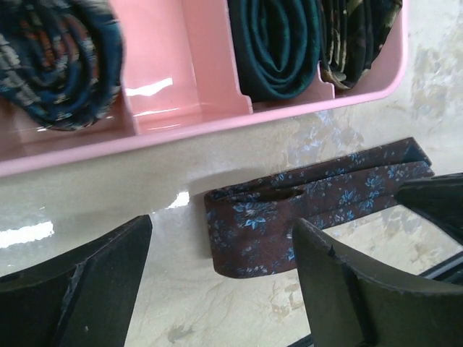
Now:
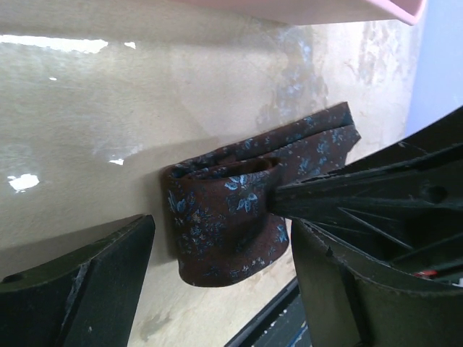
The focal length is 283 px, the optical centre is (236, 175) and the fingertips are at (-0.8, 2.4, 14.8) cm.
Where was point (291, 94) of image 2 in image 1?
[307, 151]
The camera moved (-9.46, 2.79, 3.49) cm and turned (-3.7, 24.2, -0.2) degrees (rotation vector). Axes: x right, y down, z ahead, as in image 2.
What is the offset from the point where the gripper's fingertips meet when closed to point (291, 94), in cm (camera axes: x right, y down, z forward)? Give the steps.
Same point in image 1: (307, 151)
Lens distortion: small
With the camera's turn undone = (307, 151) rotated by (3.7, -24.2, 0.2) degrees = (186, 133)
Parallax in x = 186 - 291 = -105 px
Pixels from centre = 186 - 236 = -50 px
Depth = (focal length * move right - pixels from centre * move ahead) / parallax = (283 * (-9.46) - (-50) * 3.49) / (-105) = (-2677.18 - (-174.5)) / (-105) = -2502.68 / (-105) = 23.8 cm
Right of the camera = (x - centre x) * depth / focal length = (291 - 236) * 23.8 / 283 = 4.6 cm
Down from the camera = (y - centre y) * depth / focal length = (94 - 175) * 23.8 / 283 = -6.8 cm
Offset = (right, down, depth) - fingertips = (4.6, -6.8, 23.8) - (-0.8, 2.4, 14.8) = (5.4, -9.2, 9.0) cm
Is that point where the fingertips would close? no
